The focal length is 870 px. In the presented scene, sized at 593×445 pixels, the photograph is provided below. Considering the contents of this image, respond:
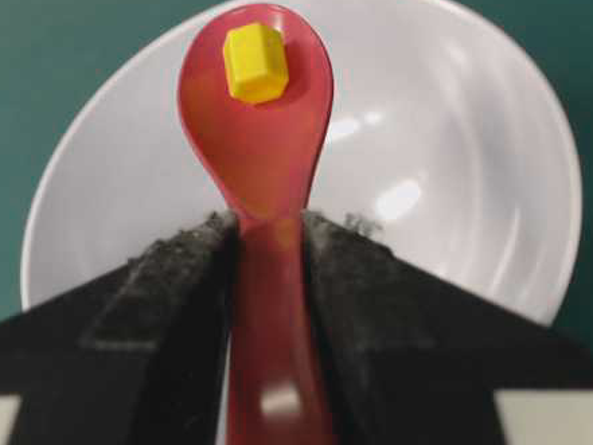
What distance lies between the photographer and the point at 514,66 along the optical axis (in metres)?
0.23

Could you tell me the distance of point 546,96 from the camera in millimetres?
223

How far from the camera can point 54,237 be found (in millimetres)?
255

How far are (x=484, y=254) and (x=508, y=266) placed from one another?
0.050ft

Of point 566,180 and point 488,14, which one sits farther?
point 488,14

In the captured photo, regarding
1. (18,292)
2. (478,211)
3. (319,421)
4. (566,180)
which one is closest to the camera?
(319,421)

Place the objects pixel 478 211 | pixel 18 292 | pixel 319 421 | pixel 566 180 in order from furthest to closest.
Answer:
pixel 18 292, pixel 478 211, pixel 566 180, pixel 319 421

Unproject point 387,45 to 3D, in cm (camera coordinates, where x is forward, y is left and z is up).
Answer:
(26.8, -2.8, 5.5)

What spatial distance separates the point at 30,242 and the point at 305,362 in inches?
5.23

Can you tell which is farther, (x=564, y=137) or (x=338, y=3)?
(x=338, y=3)

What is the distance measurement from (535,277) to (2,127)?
24.4 cm

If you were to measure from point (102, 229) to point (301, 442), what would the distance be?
0.493ft

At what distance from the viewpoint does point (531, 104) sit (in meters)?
0.23

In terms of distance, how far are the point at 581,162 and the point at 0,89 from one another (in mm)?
243

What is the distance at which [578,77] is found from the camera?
0.985 ft

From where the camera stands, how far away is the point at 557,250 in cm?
20.8

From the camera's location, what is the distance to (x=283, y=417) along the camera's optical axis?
0.14 metres

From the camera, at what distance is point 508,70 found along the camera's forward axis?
236 mm

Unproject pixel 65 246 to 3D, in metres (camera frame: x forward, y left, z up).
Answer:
(0.256, 0.068, -0.007)

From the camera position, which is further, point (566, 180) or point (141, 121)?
point (141, 121)

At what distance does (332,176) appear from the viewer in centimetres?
29.1

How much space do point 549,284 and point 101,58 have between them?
234mm

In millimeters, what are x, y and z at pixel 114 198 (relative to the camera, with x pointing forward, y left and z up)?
(275, 57, 8)
